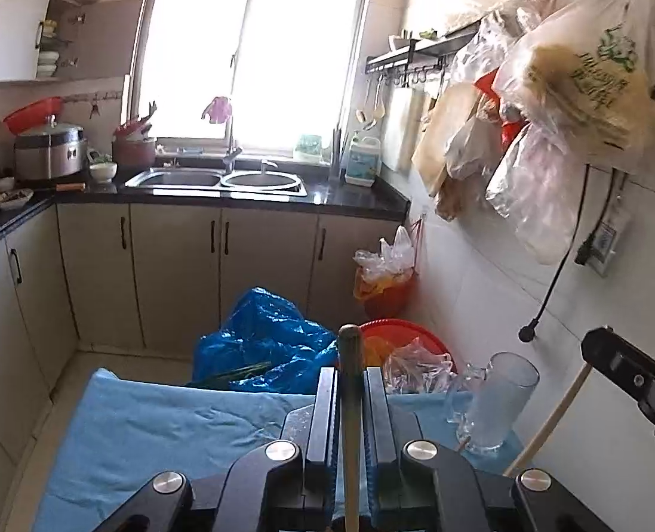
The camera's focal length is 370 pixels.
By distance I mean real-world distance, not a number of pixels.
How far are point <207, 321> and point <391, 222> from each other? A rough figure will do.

Roughly 86 cm.

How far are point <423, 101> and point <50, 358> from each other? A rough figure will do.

Roughly 181 cm.

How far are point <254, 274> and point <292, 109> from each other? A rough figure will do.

Roughly 91 cm.

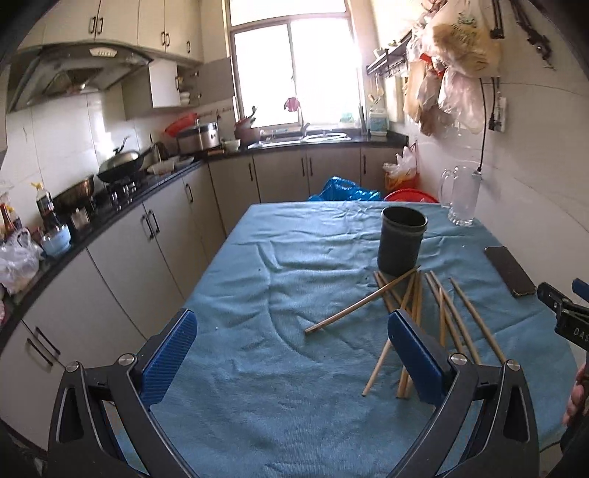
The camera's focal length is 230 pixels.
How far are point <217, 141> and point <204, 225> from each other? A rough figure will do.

Roughly 64 cm.

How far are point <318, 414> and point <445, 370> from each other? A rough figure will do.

Roughly 19 cm.

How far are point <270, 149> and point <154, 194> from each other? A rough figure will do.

Roughly 81 cm.

